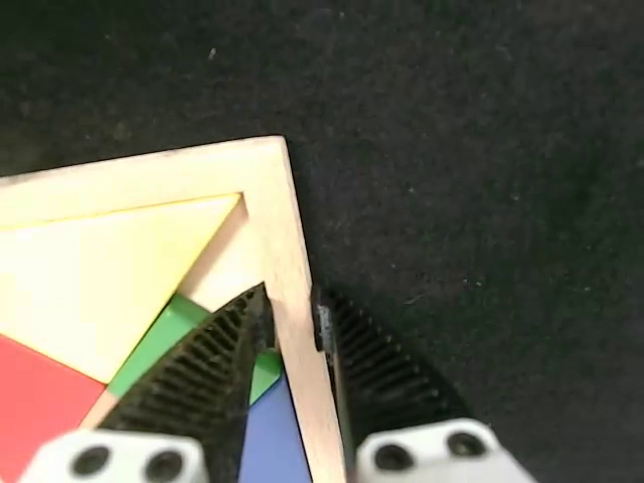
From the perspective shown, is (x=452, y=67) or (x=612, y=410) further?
(x=612, y=410)

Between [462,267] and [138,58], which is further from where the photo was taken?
[462,267]

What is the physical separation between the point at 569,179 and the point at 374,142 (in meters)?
0.051

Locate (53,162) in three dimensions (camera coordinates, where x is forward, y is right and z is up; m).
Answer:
(0.115, -0.066, 0.018)

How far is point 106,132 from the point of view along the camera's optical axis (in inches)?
4.39

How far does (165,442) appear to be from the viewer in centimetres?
7.6

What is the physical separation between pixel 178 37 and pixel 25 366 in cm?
11.1

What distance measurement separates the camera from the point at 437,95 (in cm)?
10.8

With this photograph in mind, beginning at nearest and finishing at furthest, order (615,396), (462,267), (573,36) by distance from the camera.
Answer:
(573,36), (462,267), (615,396)

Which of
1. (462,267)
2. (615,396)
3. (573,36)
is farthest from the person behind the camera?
(615,396)

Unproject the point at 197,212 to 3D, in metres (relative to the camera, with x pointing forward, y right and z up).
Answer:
(0.118, -0.031, 0.006)

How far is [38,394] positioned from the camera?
5.75 inches

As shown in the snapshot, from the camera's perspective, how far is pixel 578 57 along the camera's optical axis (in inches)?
4.12

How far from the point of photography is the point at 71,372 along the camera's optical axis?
0.467 ft

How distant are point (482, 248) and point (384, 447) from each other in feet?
0.223

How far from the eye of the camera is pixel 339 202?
0.393 ft

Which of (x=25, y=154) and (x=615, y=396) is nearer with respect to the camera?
(x=25, y=154)

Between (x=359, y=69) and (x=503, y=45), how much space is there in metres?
0.033

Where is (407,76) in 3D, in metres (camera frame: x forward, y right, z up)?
(0.106, 0.021, 0.037)

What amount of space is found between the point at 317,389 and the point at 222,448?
6.1 cm

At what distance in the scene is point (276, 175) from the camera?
11.3 centimetres

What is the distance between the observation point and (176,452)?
0.243 feet

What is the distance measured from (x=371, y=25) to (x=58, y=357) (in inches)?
5.14
